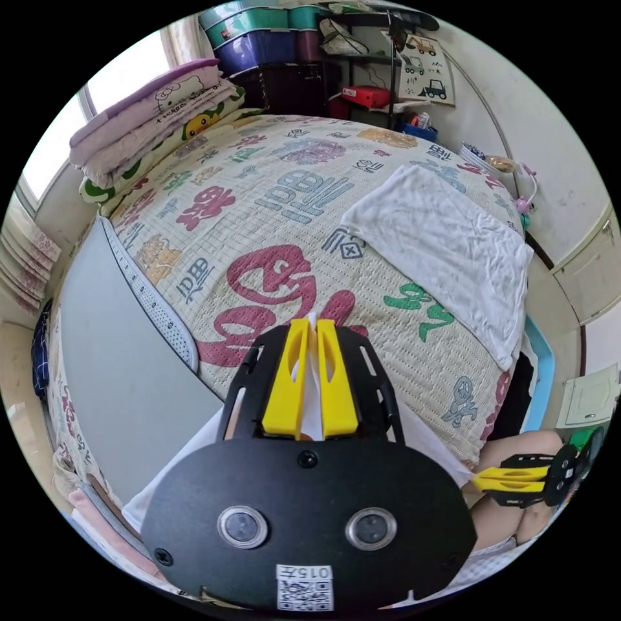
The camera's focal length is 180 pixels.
[request] Roughly how far is point column 194, row 224 from point column 262, row 411 in the actual scene, in centimetres? Round it. Number only.
[reply] 43
[request] How far does the camera sit from point column 296, row 456, in centimetres? Round it. Number only.
[reply] 5
[request] Between point column 296, row 456 and point column 229, row 174, what's the distance, in centimetres? Round it. Number only.
[reply] 58
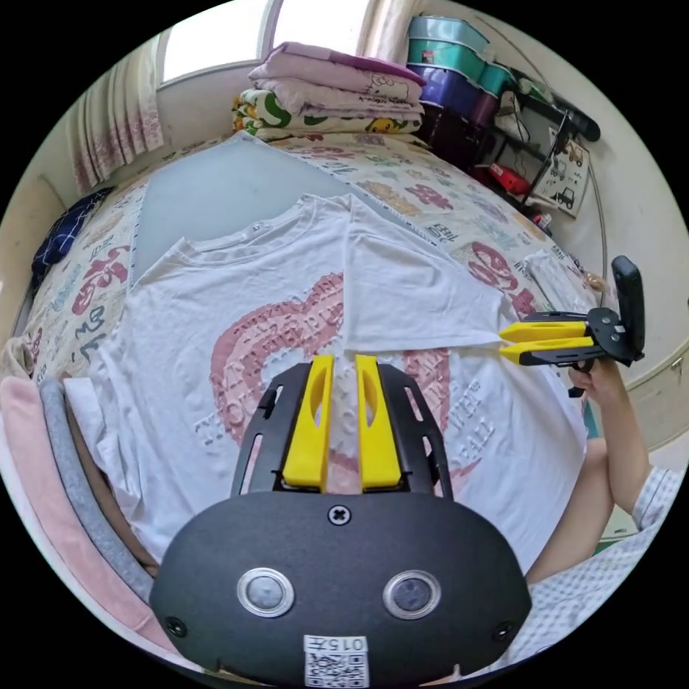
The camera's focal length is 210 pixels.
[request] Roughly how far is point column 509, row 227 from point column 220, row 353 in the actual scene, in centimetres? Round it. Number only.
[reply] 92
[request] How far does the camera sit from point column 234, row 236, in centimetres? Round it. Number only.
[reply] 27
[request] Between point column 260, row 288 and point column 234, row 236, what's the distance, in centimetres? Round it. Number only.
[reply] 13
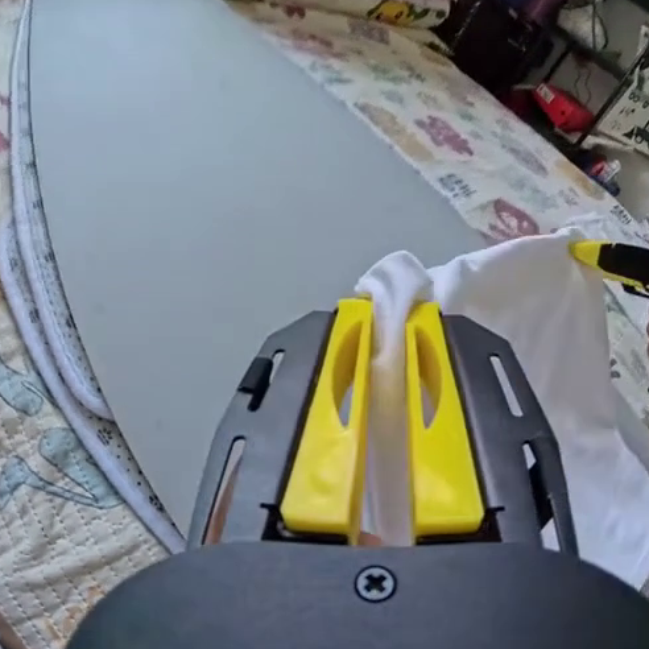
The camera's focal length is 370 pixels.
[request] Roughly how far is point column 385, row 232 from point column 429, row 52 in the actual scene, in centimetres? Round it. Number only.
[reply] 128
[request] How far does the camera sit from point column 575, row 158, in centimetres? Round it. Number only.
[reply] 158
[request] Between point column 313, row 132 and point column 500, row 213, what's the distance, in centimetres? Round it. Number only.
[reply] 36
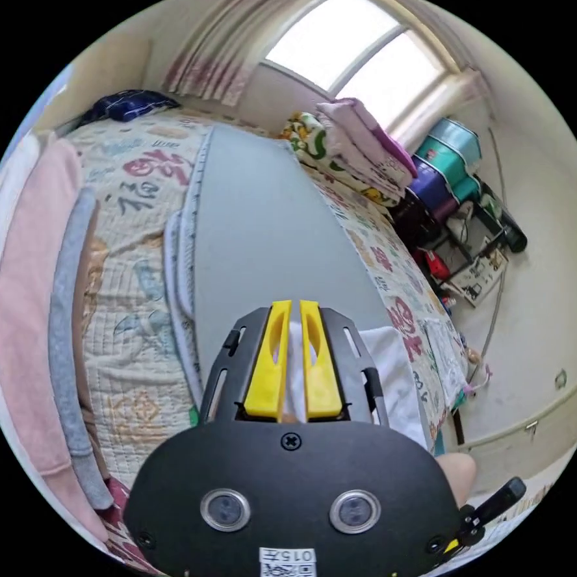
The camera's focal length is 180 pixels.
[request] Roughly how far is point column 299, row 196 from point column 196, row 311 in the actual scene, in centimetres? Round it. Number only.
[reply] 55
[request] How far does the camera sit from point column 166, row 179, in centimetres? Round it. Number only.
[reply] 34
[request] Between point column 240, row 303 and point column 355, row 178, what's the distance, in centimetres? Round it. Number only.
[reply] 125
